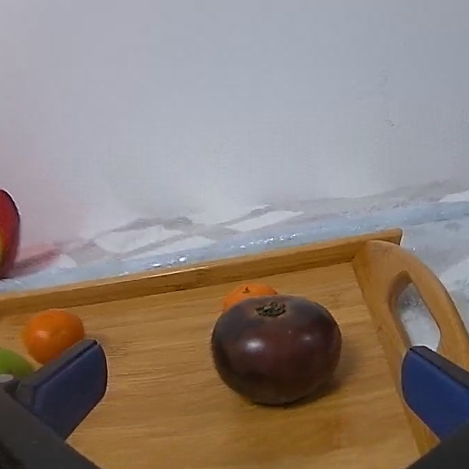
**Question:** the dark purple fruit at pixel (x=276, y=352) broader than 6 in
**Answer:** No.

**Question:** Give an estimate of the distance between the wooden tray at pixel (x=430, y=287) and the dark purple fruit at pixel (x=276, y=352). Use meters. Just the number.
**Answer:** 0.095

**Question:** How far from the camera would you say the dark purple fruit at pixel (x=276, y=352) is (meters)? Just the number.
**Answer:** 0.237

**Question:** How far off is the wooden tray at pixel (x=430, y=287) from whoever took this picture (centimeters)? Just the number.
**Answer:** 27.1

